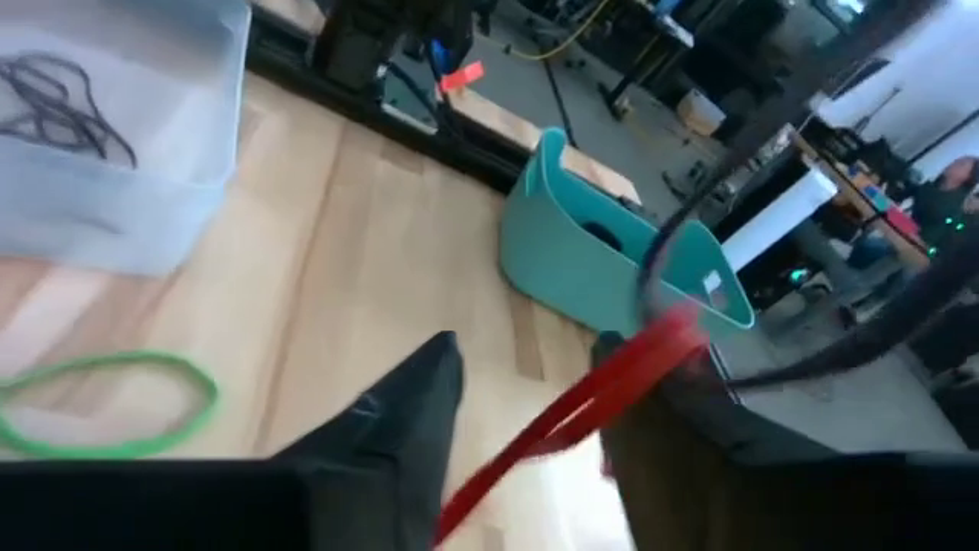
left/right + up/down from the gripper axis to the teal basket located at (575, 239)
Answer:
4.7 cm right, then 4.1 cm down
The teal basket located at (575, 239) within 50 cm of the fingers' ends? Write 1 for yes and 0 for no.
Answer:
1
